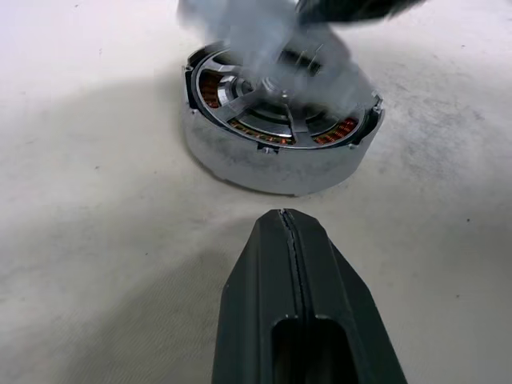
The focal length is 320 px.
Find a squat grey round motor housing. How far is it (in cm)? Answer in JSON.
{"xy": [262, 143], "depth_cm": 12.3}
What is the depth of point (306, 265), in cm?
6.6
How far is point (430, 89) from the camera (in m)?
0.222
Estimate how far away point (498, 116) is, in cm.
20.9
